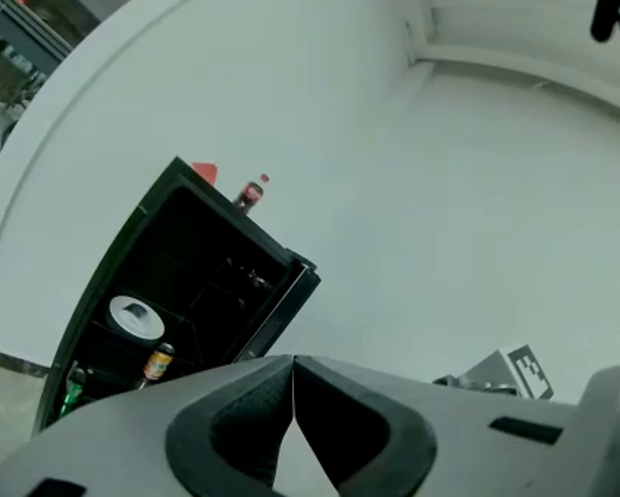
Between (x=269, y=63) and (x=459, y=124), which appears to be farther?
(x=459, y=124)

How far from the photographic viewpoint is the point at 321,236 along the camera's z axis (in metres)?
0.970

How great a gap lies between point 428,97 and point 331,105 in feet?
2.394

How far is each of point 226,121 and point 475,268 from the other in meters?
0.922

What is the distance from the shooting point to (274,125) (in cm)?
69.0

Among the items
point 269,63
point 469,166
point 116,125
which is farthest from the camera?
point 469,166

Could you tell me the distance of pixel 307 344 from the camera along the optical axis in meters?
0.776

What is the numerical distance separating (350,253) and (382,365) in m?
0.425

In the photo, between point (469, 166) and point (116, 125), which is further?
point (469, 166)

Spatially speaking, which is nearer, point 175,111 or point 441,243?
point 175,111

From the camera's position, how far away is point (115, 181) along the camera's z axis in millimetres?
421

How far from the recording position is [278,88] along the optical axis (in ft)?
2.132

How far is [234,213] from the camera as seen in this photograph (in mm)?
392

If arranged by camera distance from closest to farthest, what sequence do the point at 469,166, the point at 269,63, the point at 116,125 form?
1. the point at 116,125
2. the point at 269,63
3. the point at 469,166

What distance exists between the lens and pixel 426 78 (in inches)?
46.66

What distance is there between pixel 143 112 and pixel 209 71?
219 mm

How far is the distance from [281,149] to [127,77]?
20.49 inches

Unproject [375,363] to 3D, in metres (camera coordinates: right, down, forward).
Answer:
(0.217, 0.373, 0.663)

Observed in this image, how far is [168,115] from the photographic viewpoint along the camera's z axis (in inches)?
18.22

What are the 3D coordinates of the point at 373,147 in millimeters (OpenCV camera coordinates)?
(337, -520, 1082)

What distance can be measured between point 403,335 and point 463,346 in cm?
19.2

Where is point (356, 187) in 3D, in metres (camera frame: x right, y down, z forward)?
(0.218, -0.284, 1.010)

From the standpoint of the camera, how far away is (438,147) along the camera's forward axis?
931 millimetres
